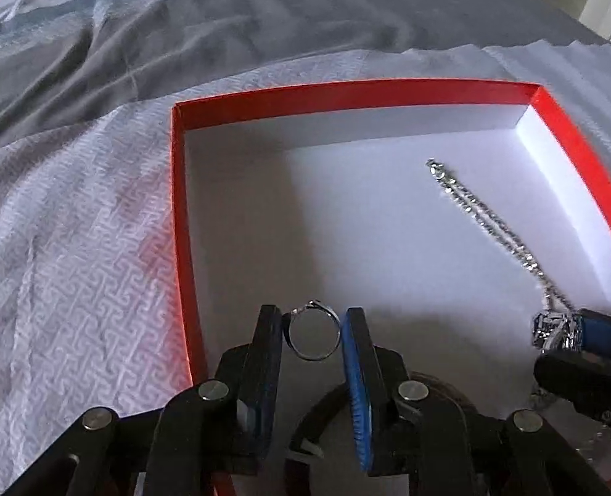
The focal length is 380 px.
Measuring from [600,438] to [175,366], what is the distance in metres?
0.19

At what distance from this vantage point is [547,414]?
0.419 feet

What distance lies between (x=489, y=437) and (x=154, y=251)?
0.449 ft

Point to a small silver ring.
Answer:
(314,339)

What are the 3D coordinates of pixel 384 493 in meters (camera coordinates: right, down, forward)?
(0.027, 0.087, 0.111)

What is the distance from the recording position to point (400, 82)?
0.17 m

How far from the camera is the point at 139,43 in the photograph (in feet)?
0.76

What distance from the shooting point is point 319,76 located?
0.21m

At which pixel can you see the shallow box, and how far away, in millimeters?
(591, 170), 161 millimeters

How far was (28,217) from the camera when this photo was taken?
15.0 centimetres

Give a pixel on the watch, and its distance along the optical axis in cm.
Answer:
[556, 332], 13.9 cm

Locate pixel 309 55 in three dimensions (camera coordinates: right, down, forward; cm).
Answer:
(0.2, -12.8, 23.1)

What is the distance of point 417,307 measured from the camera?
15.0 centimetres

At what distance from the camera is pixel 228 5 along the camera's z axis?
0.27m

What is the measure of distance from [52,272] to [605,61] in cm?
56.9

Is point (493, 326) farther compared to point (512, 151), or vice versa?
point (512, 151)

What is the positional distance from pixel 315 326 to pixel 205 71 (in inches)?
7.08

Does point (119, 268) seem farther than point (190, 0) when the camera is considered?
No

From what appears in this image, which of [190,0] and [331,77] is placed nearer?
[331,77]

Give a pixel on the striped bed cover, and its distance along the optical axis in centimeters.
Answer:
(66,60), 21.8 centimeters

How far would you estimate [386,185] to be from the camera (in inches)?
7.00
